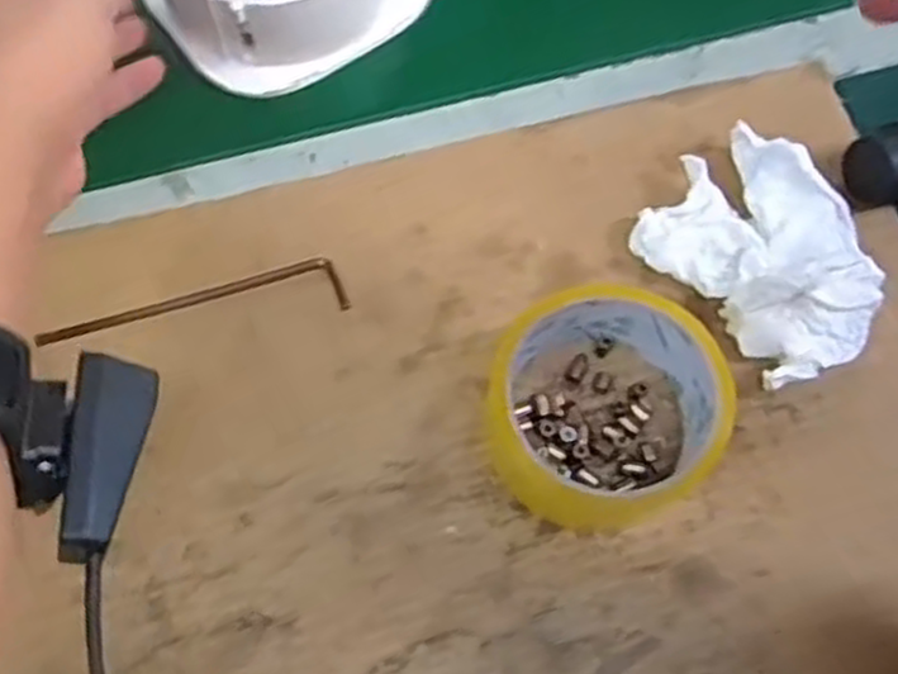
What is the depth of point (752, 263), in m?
0.387
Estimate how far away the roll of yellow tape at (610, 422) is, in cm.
37.4
